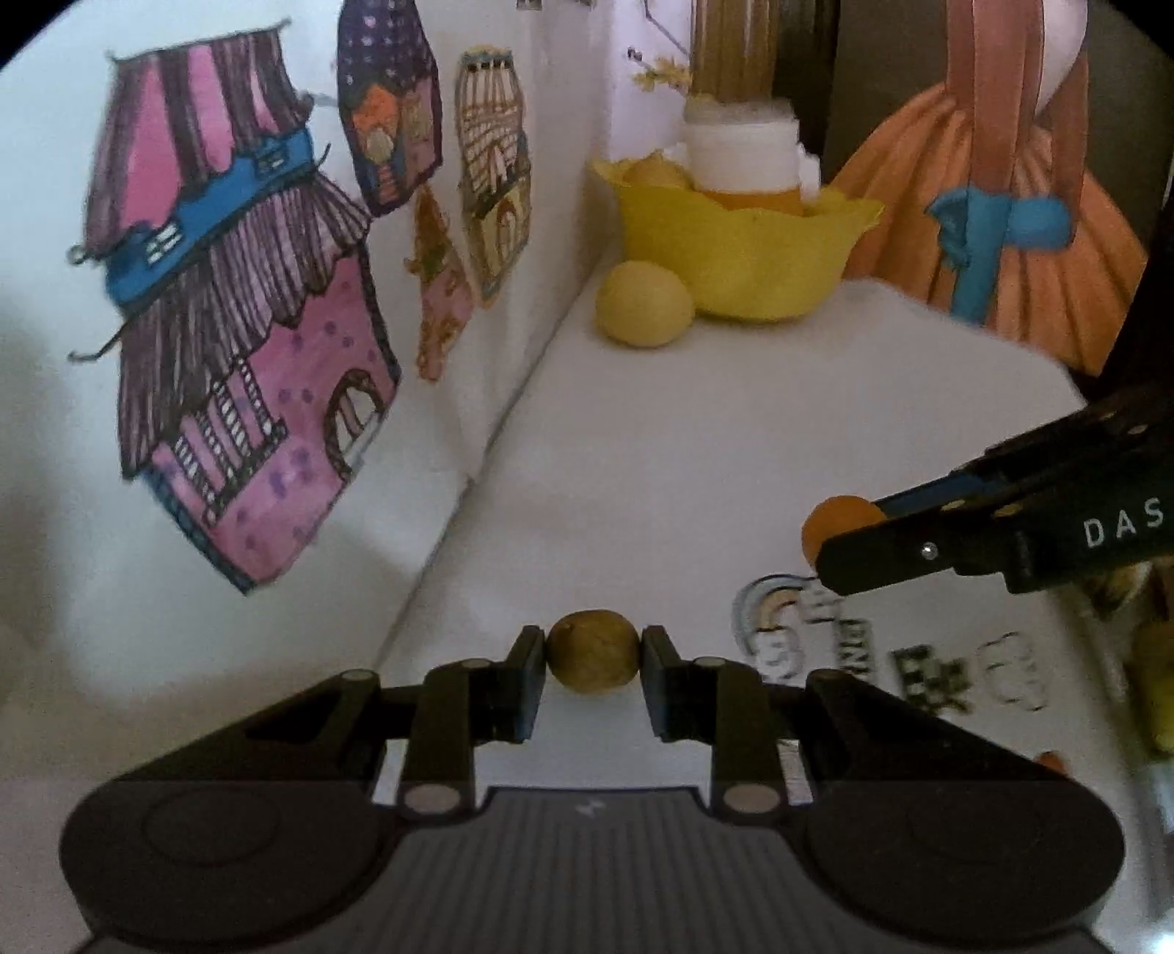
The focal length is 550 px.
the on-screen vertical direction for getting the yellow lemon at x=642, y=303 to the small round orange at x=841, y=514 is down
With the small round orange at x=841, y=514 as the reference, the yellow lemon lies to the left in the picture.
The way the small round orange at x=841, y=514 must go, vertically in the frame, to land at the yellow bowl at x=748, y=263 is up.
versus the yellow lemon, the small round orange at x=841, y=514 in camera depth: closer
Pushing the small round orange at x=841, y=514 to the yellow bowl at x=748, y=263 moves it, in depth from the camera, farther
